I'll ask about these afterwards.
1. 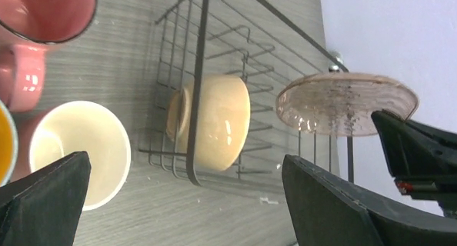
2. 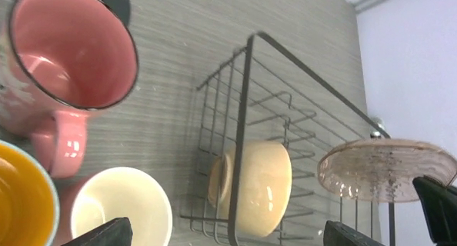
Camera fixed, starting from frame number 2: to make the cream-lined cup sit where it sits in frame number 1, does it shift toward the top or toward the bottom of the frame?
toward the top
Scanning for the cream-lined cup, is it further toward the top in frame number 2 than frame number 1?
no
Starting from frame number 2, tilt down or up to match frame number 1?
down
